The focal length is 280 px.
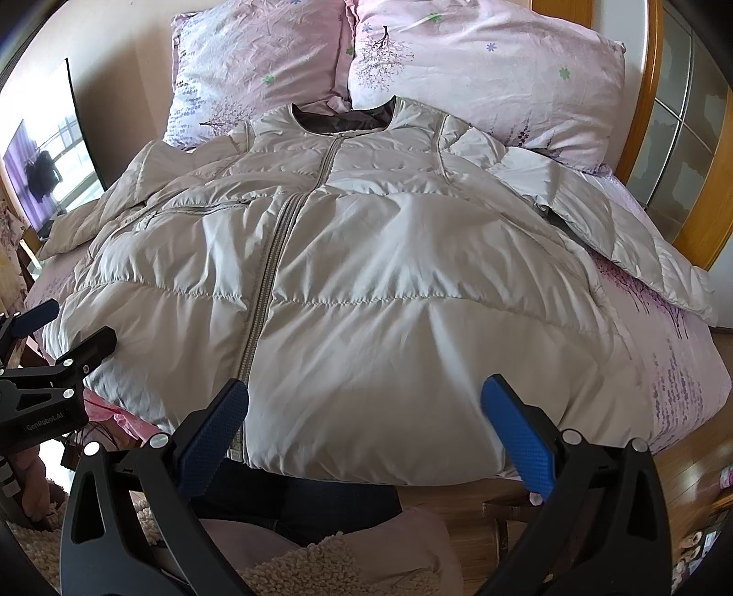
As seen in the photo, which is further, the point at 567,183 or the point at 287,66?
the point at 287,66

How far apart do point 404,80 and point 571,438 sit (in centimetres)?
51.4

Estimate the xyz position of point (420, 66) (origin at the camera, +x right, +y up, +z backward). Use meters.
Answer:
(0.092, 0.390, -0.341)

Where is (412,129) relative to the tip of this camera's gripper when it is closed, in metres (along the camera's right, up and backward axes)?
(0.068, 0.287, -0.224)

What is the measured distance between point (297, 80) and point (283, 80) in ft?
0.091

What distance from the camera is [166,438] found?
6.1 cm

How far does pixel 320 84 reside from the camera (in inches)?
16.80

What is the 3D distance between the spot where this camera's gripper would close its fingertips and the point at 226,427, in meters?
0.068

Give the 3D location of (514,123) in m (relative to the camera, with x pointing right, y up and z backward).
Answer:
(0.240, 0.283, -0.338)

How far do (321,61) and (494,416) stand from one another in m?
0.615

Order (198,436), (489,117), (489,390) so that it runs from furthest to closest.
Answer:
(489,117), (489,390), (198,436)

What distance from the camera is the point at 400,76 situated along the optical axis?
363mm

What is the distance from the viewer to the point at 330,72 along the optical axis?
0.422 metres

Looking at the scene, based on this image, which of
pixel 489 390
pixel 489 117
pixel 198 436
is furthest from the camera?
pixel 489 117

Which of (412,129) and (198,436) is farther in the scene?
(412,129)

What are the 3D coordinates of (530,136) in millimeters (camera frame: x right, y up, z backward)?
(271, 267, -343)

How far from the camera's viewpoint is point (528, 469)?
6.5cm

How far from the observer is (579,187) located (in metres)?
0.248

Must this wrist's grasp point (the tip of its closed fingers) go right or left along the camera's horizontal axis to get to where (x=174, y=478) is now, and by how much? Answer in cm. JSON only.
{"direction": "left", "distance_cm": 5.3}

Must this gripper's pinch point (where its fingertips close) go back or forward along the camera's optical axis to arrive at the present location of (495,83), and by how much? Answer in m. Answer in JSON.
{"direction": "forward", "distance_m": 0.174}

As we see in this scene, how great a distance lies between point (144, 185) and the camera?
10.55 inches

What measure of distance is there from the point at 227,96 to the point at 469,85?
43.6 centimetres

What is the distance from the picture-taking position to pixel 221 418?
0.084 metres

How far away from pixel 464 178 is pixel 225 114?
18.56 inches

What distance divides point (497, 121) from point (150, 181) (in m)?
0.527

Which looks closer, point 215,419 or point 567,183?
point 215,419

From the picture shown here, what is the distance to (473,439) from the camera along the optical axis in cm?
11.2
